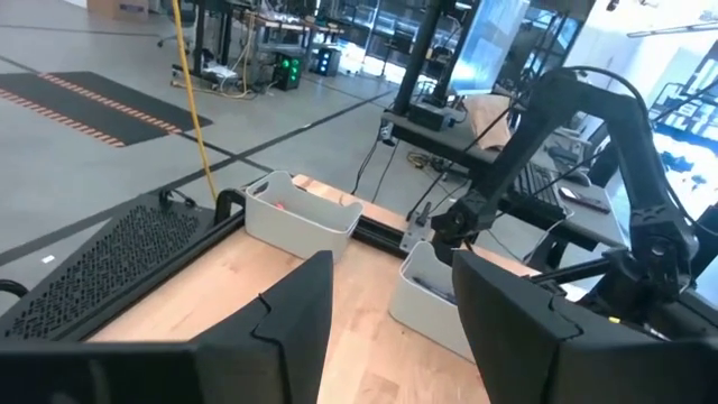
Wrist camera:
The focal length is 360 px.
> What is the true 3D distance from the point at <132, 31> to the point at <587, 255> in cm?
615 centimetres
> From the viewpoint of this shot, is the point at <387, 251> under 30 centimetres away? Answer yes or no.
no
> What distance is the point at <132, 31> from the camera at in cm?
512 centimetres
> depth from camera for the point at <325, 244>
Report lengths in cm.
60 centimetres
> Does the point at <120, 150> or the point at <235, 75> sit farther from the camera?
the point at <235, 75>
> Guess how far the point at <453, 135> is from the lens. Report lengths in cm.
116 centimetres
> What's the range from the camera to the point at <587, 255> in cm?
164 centimetres
